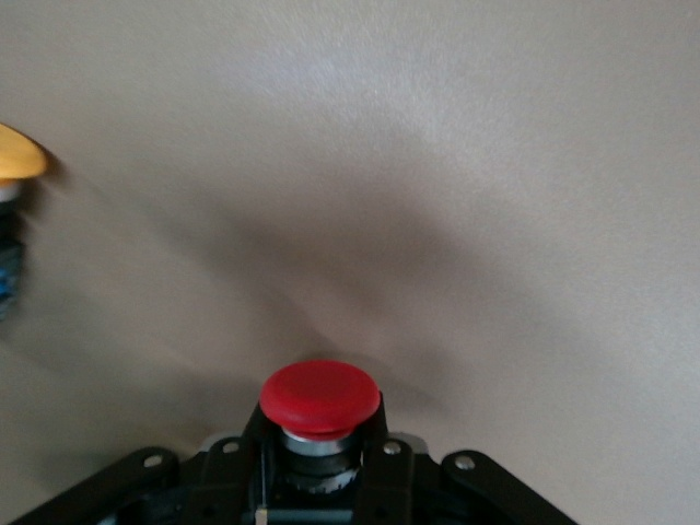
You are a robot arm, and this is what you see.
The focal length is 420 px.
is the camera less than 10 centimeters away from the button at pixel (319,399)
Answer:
No
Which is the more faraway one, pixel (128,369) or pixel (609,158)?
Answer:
Pixel (128,369)
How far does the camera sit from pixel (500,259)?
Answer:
About 16.0 centimeters
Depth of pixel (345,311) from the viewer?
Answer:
About 16.7 centimeters
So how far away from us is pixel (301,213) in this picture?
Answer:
About 15.7 centimeters
